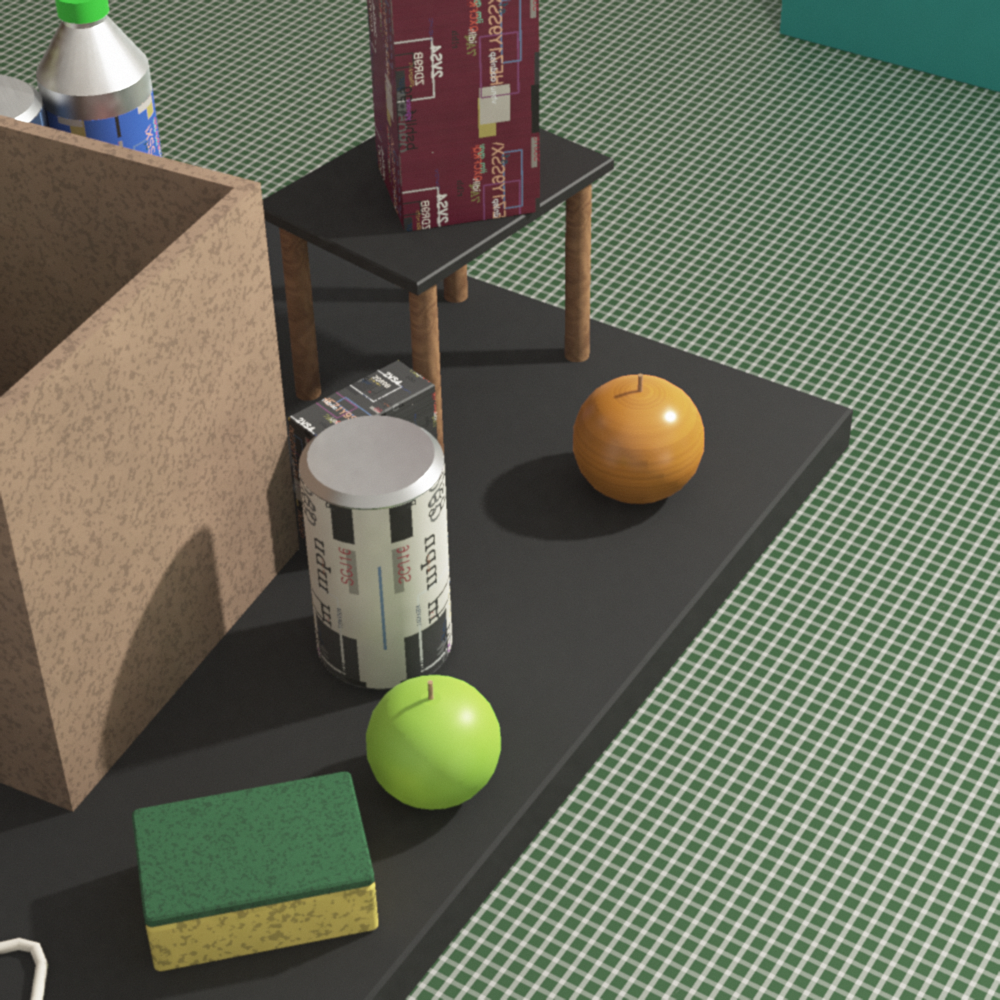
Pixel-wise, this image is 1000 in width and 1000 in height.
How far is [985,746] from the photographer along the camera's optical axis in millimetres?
2092

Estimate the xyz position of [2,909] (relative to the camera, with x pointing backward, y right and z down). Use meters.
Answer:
(-0.888, -0.216, 0.178)

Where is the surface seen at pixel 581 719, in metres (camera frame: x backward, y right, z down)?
(-0.968, 0.039, 0.104)

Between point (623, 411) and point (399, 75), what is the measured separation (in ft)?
0.668

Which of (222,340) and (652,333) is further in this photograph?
(652,333)

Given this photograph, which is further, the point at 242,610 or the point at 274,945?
the point at 242,610

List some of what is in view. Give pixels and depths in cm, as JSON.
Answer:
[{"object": "can", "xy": [377, 550], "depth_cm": 92.2}]

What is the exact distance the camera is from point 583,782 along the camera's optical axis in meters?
2.064

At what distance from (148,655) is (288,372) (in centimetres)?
27.6

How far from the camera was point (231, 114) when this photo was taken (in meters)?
3.106

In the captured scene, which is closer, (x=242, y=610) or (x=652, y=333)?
(x=242, y=610)

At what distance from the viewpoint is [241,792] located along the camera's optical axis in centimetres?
88.9

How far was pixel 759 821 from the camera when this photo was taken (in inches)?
79.55

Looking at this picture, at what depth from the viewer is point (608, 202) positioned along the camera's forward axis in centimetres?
289.7

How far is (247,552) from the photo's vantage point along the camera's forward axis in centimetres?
101.4

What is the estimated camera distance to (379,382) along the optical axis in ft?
3.414

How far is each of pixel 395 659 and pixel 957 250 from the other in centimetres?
198.6

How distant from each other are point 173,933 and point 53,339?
0.340 meters
